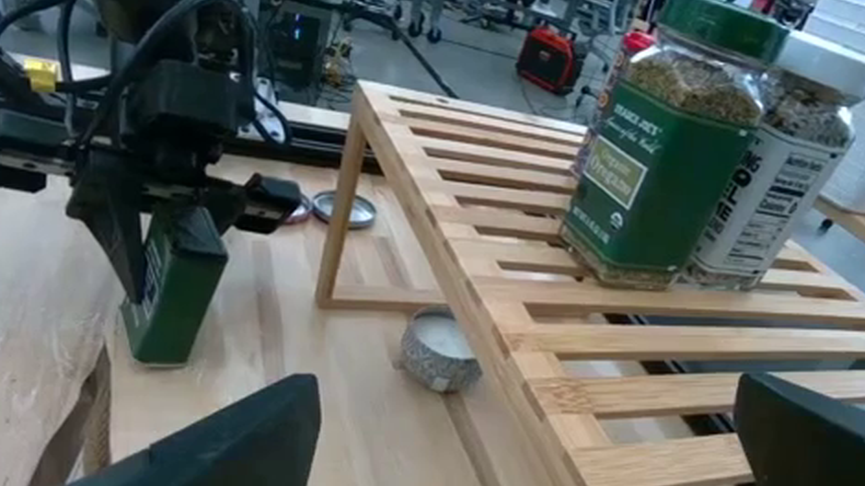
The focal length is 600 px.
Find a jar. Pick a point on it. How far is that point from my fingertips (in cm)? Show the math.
Where the fingertips would meet: pixel (530, 407), depth ~ 10.9 cm
Jar: pixel (683, 113), depth ~ 20.8 cm
Ahead = object depth - fingertip depth = 20.8 - 10.9 = 9.9 cm
Right of the fingertips ~ 6.3 cm
Down from the fingertips ~ -8.5 cm
Straight-line distance = sqrt(ahead**2 + right**2 + down**2) = sqrt(9.9**2 + 6.3**2 + (-8.5)**2) = 14.5 cm
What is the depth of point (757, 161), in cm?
24.1
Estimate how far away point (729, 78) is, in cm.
21.0
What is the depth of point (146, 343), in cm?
34.0
